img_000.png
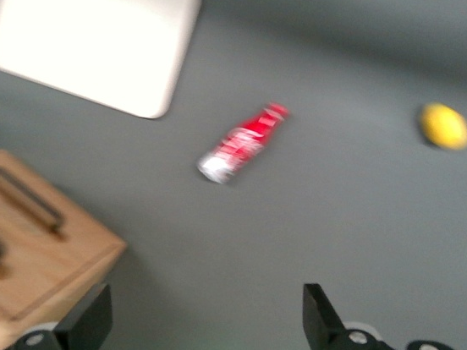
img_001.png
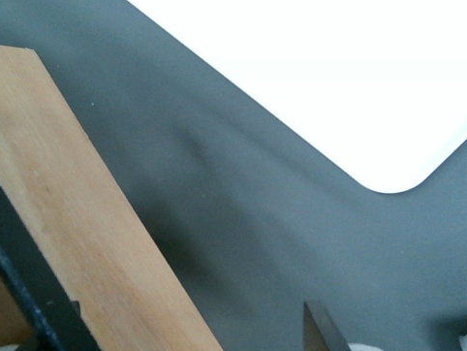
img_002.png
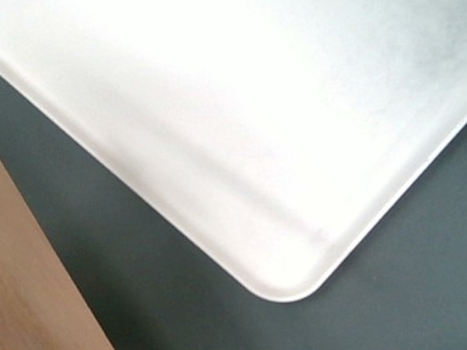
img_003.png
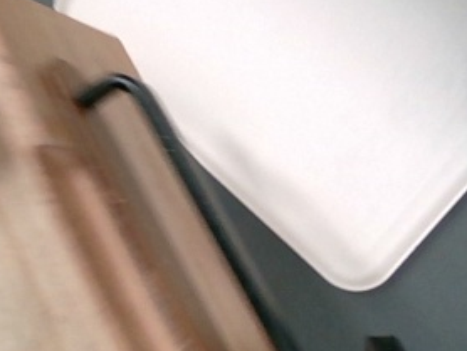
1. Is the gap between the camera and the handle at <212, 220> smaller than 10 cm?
Nope.
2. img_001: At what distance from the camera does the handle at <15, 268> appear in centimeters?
10.1
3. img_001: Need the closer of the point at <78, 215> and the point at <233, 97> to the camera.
point at <78, 215>
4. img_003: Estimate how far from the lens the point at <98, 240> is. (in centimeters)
21.1
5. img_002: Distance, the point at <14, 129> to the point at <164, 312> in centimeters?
18.8
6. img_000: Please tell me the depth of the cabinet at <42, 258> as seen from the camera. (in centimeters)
50.1
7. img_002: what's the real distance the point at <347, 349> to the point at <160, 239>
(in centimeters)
14.9
